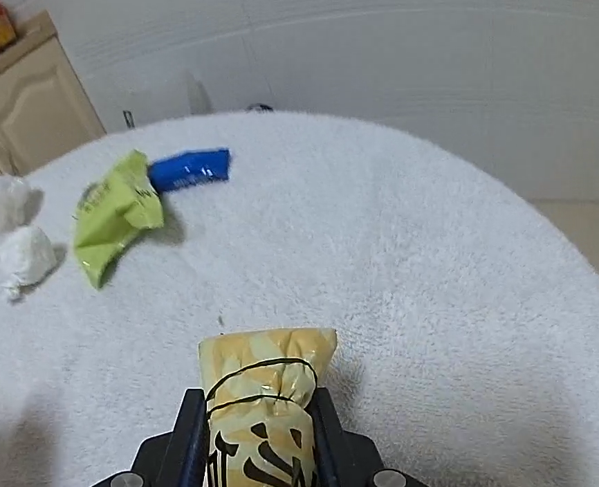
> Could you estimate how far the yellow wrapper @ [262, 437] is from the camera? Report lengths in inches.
3.4 inches
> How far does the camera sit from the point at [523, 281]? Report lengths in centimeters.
16.1 centimeters
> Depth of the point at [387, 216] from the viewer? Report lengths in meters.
0.202 meters
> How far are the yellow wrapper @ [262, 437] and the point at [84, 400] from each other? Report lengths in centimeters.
11.0 centimeters
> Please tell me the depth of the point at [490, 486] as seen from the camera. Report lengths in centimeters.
10.7 centimeters
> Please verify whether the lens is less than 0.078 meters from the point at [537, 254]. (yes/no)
no
